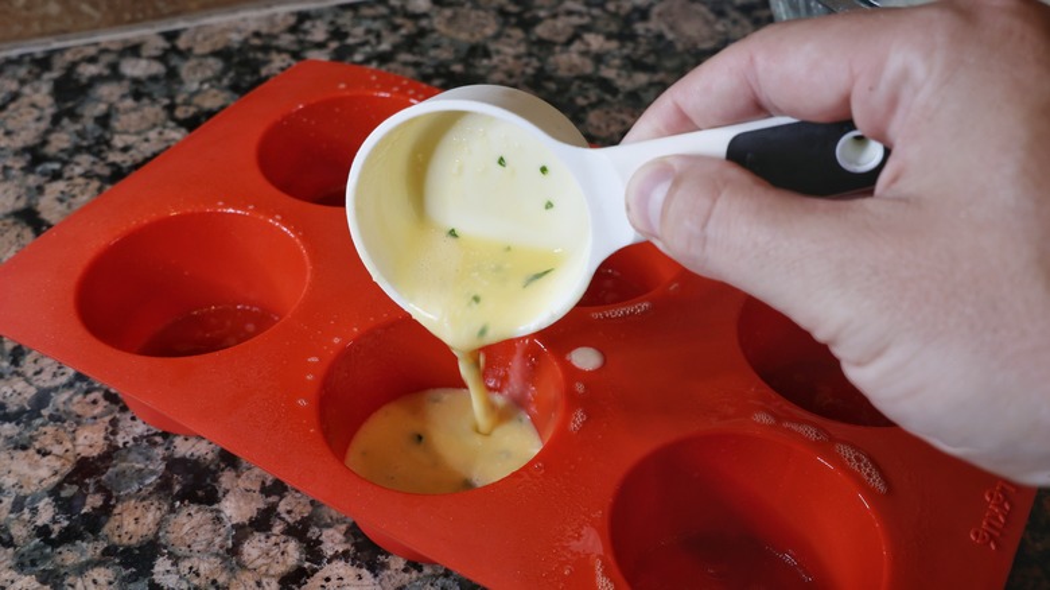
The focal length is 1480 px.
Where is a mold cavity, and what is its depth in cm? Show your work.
Position in the image: (428, 371)
Edge pixels: (321, 403), (563, 387)
Span in the image = √((563 − 321)² + (403 − 387)²) = 243 px
Physical span ≈ 7.8 cm
Distance from the camera = focal length × physical span / span in the image = 1480 × 7.8 / 243 = 47.5 cm
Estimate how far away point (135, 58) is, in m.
0.614
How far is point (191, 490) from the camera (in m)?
0.433
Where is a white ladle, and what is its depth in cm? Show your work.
Position in the image: (588, 170)
Edge pixels: (346, 194), (883, 154)
Span in the image = √((883 − 346)² + (194 − 154)²) = 538 px
Physical span ≈ 14.4 cm
Distance from the camera = focal length × physical span / span in the image = 1480 × 14.4 / 538 = 39.6 cm
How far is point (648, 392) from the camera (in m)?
0.435
